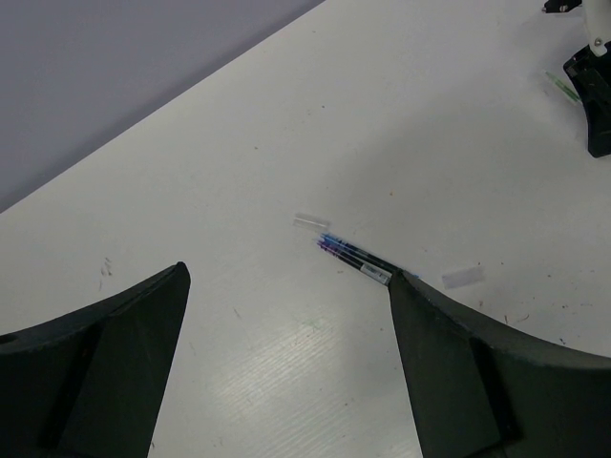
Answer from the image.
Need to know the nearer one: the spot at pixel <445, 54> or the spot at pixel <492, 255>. the spot at pixel <492, 255>
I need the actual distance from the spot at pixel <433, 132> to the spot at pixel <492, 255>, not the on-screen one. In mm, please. about 158 mm
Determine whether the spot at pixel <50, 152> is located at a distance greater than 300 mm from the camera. yes
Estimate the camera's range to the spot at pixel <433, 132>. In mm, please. about 441 mm
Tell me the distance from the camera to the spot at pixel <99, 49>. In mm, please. about 431 mm
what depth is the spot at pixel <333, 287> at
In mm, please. about 413 mm
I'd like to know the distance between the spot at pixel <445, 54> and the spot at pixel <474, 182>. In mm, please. about 176 mm
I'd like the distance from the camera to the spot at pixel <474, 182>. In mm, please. about 415 mm
